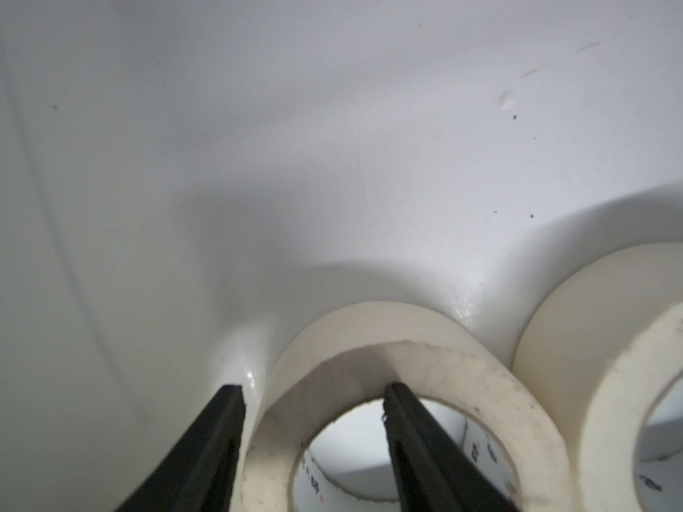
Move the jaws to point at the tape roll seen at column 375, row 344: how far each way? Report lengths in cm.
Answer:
1.9 right, then 2.1 up
